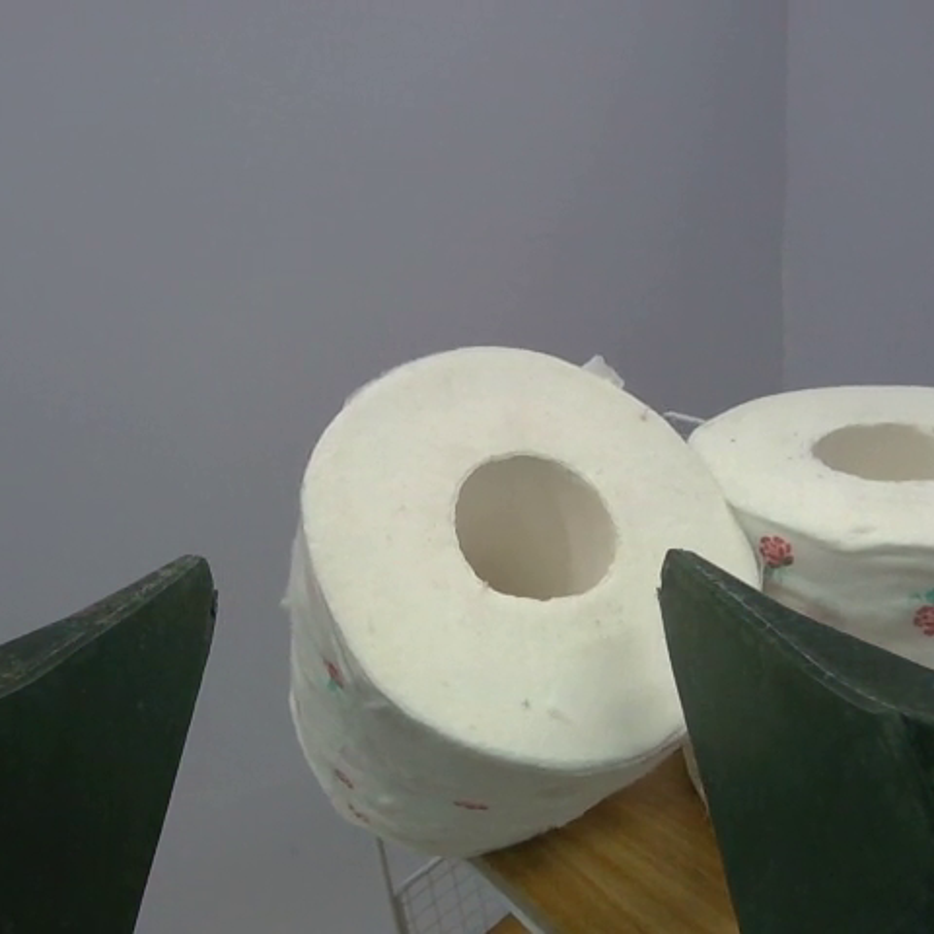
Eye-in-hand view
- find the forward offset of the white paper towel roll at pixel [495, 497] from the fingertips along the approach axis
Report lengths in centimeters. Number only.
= 3.8
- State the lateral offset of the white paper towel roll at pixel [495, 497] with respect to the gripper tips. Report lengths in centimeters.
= 1.4 right
